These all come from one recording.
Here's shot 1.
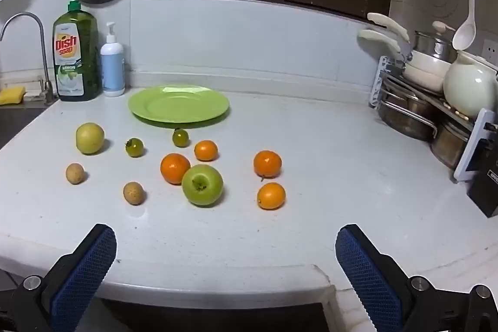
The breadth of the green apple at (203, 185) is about 4.9 centimeters.
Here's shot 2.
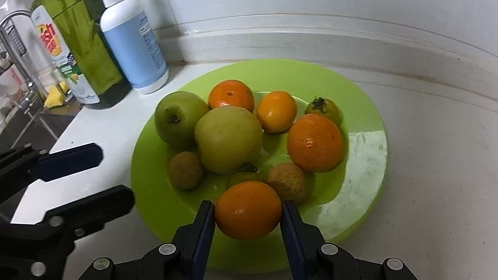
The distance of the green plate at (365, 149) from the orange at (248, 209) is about 10.4 centimeters.
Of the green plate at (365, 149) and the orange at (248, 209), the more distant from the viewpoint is the green plate.
